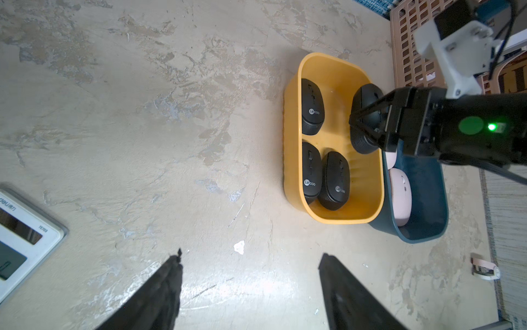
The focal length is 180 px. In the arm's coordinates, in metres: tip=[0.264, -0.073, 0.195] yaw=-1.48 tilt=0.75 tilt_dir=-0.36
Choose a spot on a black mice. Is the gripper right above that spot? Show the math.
Black mice: pixel (311, 95)
Spot straight below the gripper: (208, 224)
Offset right in the picture: about 0.160 m
Offset up in the picture: about 0.193 m
Picture right, in the arm's axes = (cos(yaw), sin(yaw)) = (cos(-1.48), sin(-1.48)) = (0.091, -0.996)
Picture up, in the arm's axes = (-sin(yaw), cos(yaw)) = (0.996, 0.091)
Move = offset right * picture right + offset up * picture up = 0.160 * (0.091, -0.996) + 0.193 * (0.996, 0.091) = (0.207, -0.142) m
Target = tip + move = (0.264, -0.073) + (0.207, -0.142) = (0.471, -0.215) m
Length of the move = sqrt(0.207^2 + (-0.142)^2) = 0.251 m
Lined up (within 0.02 m)? 0.251 >= 0.02, so no
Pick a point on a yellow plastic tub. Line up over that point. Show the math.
Yellow plastic tub: pixel (337, 77)
Spot straight below the gripper: (208, 224)
Offset right in the picture: about 0.217 m
Offset up in the picture: about 0.235 m
Picture right, in the arm's axes = (cos(yaw), sin(yaw)) = (cos(-1.48), sin(-1.48)) = (0.091, -0.996)
Picture up, in the arm's axes = (-sin(yaw), cos(yaw)) = (0.996, 0.091)
Move = offset right * picture right + offset up * picture up = 0.217 * (0.091, -0.996) + 0.235 * (0.996, 0.091) = (0.254, -0.195) m
Target = tip + move = (0.264, -0.073) + (0.254, -0.195) = (0.518, -0.268) m
Length of the move = sqrt(0.254^2 + (-0.195)^2) = 0.320 m
Lined up to begin with (within 0.02 m)? 0.320 >= 0.02, so no
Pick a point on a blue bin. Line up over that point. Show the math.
Blue bin: pixel (425, 227)
Spot straight below the gripper: (208, 224)
Offset right in the picture: about 0.396 m
Offset up in the picture: about -0.021 m
Picture right, in the arm's axes = (cos(yaw), sin(yaw)) = (cos(-1.48), sin(-1.48)) = (0.091, -0.996)
Picture up, in the arm's axes = (-sin(yaw), cos(yaw)) = (0.996, 0.091)
Move = offset right * picture right + offset up * picture up = 0.396 * (0.091, -0.996) + (-0.021) * (0.996, 0.091) = (0.015, -0.396) m
Target = tip + move = (0.264, -0.073) + (0.015, -0.396) = (0.279, -0.469) m
Length of the move = sqrt(0.015^2 + (-0.396)^2) = 0.396 m
Lined up to begin with (within 0.02 m)? 0.396 >= 0.02, so no
